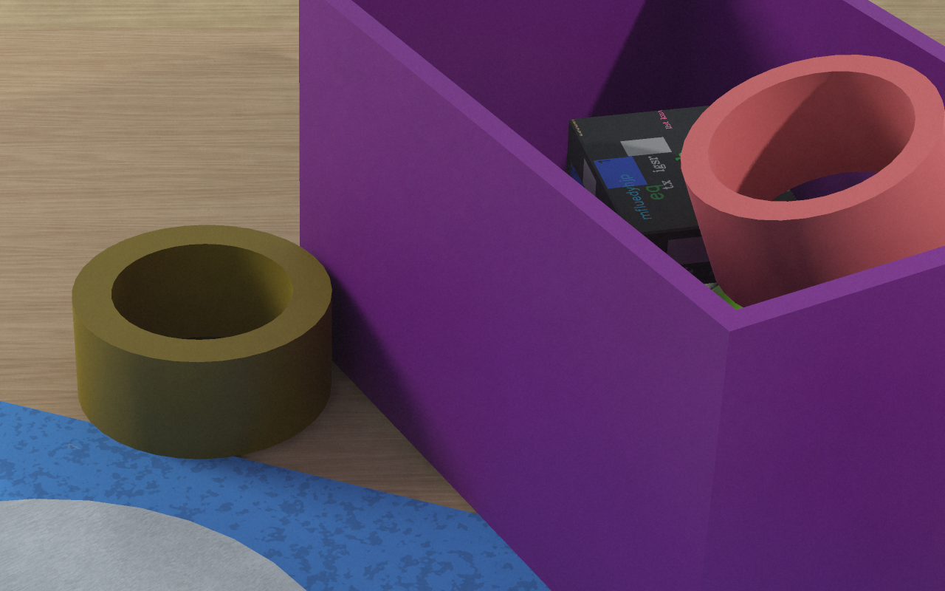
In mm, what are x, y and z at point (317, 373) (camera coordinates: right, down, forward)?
(-65, 33, 984)

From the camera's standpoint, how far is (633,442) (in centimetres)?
82.1

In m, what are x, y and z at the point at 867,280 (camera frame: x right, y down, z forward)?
(0.131, -0.005, 0.779)

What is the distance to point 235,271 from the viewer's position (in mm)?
1026

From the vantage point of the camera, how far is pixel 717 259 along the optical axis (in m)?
0.860

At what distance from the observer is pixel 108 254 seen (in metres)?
1.010

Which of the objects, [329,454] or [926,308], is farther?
[329,454]

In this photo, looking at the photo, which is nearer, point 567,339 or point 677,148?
point 567,339

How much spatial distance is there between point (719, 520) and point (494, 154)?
0.161 meters

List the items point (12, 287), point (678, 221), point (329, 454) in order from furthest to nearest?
point (12, 287), point (329, 454), point (678, 221)

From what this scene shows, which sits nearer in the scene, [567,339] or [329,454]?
[567,339]

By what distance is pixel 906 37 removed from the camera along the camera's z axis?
938 millimetres

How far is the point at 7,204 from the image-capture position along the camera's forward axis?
1142 millimetres

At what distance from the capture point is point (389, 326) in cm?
97.2

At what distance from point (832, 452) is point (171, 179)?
46.7 cm

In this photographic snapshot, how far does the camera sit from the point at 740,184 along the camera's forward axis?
891mm

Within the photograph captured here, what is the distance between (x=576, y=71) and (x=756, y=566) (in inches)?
12.32

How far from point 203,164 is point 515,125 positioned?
20.3 cm

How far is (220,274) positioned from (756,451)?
32.4 centimetres

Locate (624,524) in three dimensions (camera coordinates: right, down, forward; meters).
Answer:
(0.054, 0.082, 0.840)

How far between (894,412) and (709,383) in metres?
0.084

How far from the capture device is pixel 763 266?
0.837m

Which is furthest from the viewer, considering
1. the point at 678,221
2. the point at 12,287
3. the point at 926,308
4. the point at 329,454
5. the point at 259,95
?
the point at 259,95
